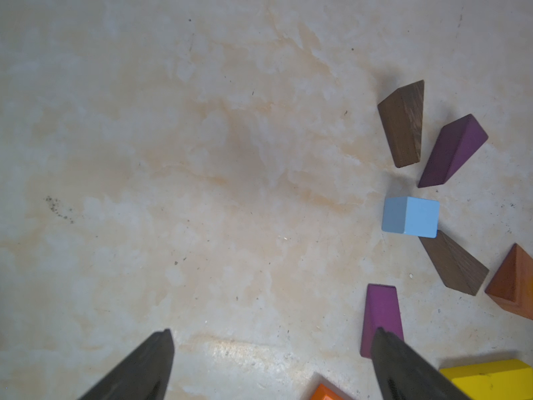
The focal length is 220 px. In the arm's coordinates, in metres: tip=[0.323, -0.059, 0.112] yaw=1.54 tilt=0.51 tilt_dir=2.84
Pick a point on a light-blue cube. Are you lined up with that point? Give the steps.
Light-blue cube: at (410, 214)
Going straight down, the gripper lands at: (249, 276)
Gap right in the image ~ 0.131 m
Gap up in the image ~ 0.050 m
Image right, in the arm's axes = (cos(yaw), sin(yaw)) = (cos(1.54), sin(1.54)) = (0.031, 1.000)
Image up, in the arm's axes = (-sin(yaw), cos(yaw)) = (-1.000, 0.031)
Move = gap right * image right + gap up * image up = 0.131 * (0.031, 1.000) + 0.050 * (-1.000, 0.031) = (-0.046, 0.133) m
Goal = tip + move = (0.323, -0.059) + (-0.046, 0.133) = (0.277, 0.074) m
Distance to move = sqrt((-0.046)**2 + 0.133**2) = 0.141 m
Lined up (within 0.02 m)? 0.141 >= 0.02, so no
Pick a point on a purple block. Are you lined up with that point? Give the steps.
Purple block: at (461, 139)
Going straight down, the gripper lands at: (249, 276)
Gap right in the image ~ 0.179 m
Gap up in the image ~ 0.111 m
Image right, in the arm's axes = (cos(yaw), sin(yaw)) = (cos(1.54), sin(1.54)) = (0.031, 1.000)
Image up, in the arm's axes = (-sin(yaw), cos(yaw)) = (-1.000, 0.031)
Move = gap right * image right + gap up * image up = 0.179 * (0.031, 1.000) + 0.111 * (-1.000, 0.031) = (-0.105, 0.182) m
Goal = tip + move = (0.323, -0.059) + (-0.105, 0.182) = (0.218, 0.123) m
Distance to move = sqrt((-0.105)**2 + 0.182**2) = 0.210 m
Lined up (within 0.02 m)? 0.210 >= 0.02, so no
